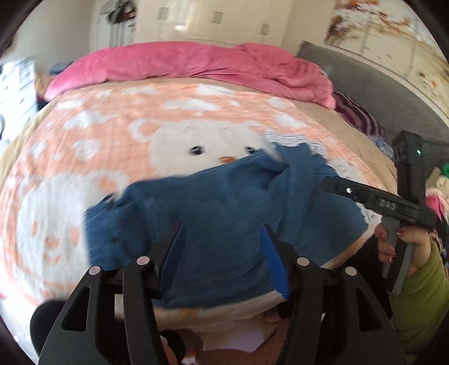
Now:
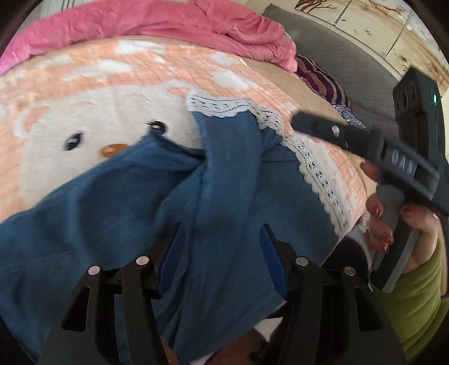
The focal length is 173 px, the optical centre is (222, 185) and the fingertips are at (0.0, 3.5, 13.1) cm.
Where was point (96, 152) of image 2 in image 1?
[217, 159]
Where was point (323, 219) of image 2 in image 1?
[359, 221]
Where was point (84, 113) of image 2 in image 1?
[196, 134]
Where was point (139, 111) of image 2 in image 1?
[236, 139]
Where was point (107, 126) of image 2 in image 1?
[218, 145]
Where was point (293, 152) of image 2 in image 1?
[334, 169]
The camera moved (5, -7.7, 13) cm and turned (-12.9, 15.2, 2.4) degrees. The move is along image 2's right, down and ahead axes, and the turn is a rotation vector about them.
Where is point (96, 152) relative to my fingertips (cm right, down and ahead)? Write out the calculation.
Same point in image 1: (217, 159)
Lens distortion: too large to triangulate
Depth ≈ 15.7 cm
Right of the camera ≈ -14.5 cm
Down from the camera ≈ -3.7 cm
Offset = (right, down, depth) − fingertips = (-14.5, -3.7, 15.7) − (0.0, 3.5, 13.1) = (-14.5, -7.2, 2.6) cm
Between the fingers? no
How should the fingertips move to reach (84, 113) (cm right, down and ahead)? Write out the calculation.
Same point in image 1: (196, 134)
Lens distortion: too large to triangulate
Depth ≈ 17.3 cm
Right of the camera ≈ -20.0 cm
Down from the camera ≈ -10.4 cm
Offset = (right, down, depth) − fingertips = (-20.0, -10.4, 17.3) − (0.0, 3.5, 13.1) = (-20.0, -13.9, 4.2) cm
Between the fingers? no
